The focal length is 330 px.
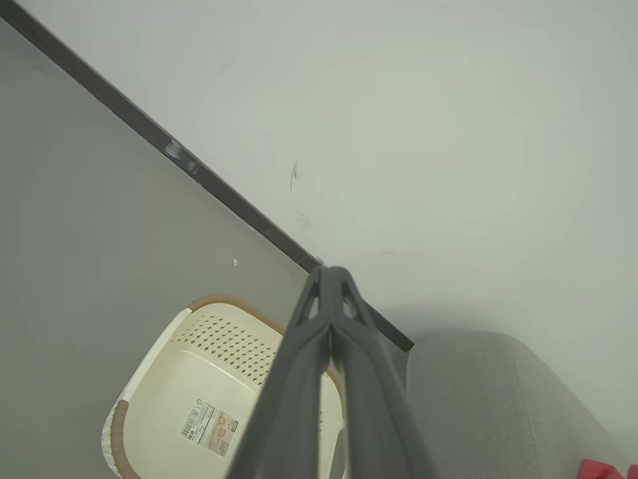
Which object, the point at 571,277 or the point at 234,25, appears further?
the point at 571,277

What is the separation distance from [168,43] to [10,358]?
0.50m

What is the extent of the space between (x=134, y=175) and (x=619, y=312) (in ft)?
3.33

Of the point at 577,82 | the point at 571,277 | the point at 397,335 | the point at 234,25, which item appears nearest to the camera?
the point at 577,82

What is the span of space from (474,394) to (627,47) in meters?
0.57

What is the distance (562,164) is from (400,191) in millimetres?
265

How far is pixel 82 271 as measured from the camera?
1.560 feet

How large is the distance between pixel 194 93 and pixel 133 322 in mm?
395

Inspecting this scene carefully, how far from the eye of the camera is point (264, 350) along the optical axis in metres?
0.50

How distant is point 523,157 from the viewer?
1.670 ft

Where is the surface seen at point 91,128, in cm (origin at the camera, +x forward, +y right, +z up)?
(58.5, -40.6, 19.9)

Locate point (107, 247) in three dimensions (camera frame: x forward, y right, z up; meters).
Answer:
(0.513, -0.325, -0.013)

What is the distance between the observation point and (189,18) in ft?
1.64

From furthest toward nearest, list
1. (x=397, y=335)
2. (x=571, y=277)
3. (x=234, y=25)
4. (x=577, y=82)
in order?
(x=397, y=335) → (x=571, y=277) → (x=234, y=25) → (x=577, y=82)

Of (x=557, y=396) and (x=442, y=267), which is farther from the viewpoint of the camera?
(x=442, y=267)

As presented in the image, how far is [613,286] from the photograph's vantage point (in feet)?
2.02

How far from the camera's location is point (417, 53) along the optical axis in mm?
457

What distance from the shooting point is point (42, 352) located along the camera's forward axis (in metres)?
0.40

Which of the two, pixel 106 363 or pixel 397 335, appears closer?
pixel 106 363

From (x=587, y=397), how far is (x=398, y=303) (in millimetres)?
616

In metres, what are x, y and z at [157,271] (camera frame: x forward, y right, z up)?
(0.551, -0.265, -0.053)

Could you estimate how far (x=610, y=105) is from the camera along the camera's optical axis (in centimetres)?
43.1

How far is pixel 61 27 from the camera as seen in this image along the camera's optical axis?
0.56 meters
